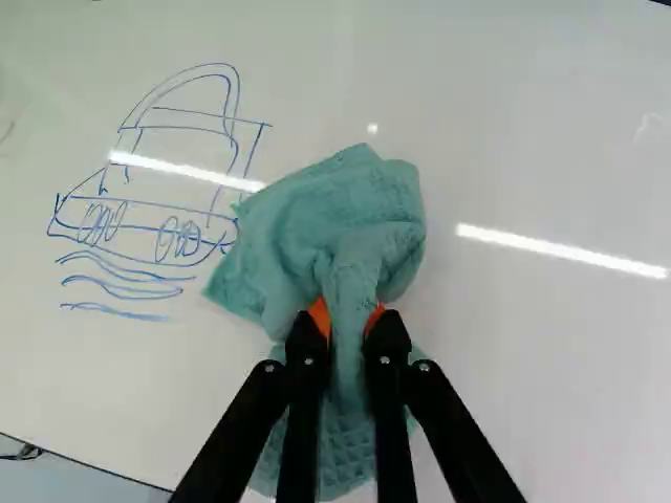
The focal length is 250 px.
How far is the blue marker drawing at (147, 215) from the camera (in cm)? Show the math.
Real size ≈ 23.4 cm
Edges: (66, 308), (237, 113)
Size in the image = √((237 − 66)² + (308 − 113)²) = 259 px
Distance from the camera = focal length × real size / size in the image = 250 × 23.4 / 259 = 22.6 cm
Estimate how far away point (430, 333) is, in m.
0.202
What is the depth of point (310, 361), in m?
0.114
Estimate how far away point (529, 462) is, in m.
0.182
